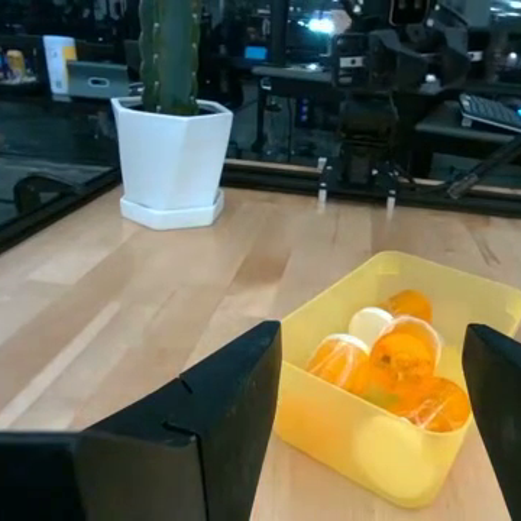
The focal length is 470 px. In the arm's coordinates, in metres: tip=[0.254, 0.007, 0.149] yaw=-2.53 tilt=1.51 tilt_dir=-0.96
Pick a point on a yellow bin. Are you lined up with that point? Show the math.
Yellow bin: pixel (394, 456)
Spot straight below the gripper: below the picture
Gap right in the picture ≈ 0.035 m
Gap up in the picture ≈ 0.092 m
Picture right, in the arm's axes = (cos(yaw), sin(yaw)) = (cos(-2.53), sin(-2.53)) = (-0.819, -0.574)
Picture up, in the arm's axes = (-sin(yaw), cos(yaw)) = (0.574, -0.819)
Move = gap right × picture right + gap up × picture up = 0.035 × (-0.819, -0.574) + 0.092 × (0.574, -0.819) = (0.024, -0.095) m
Goal = tip + move = (0.254, 0.007) + (0.024, -0.095) = (0.278, -0.088) m
Distance to move = √(0.024² + (-0.095)²) = 0.098 m
Lined up (within 0.02 m)? 0.098 ≥ 0.02, so no
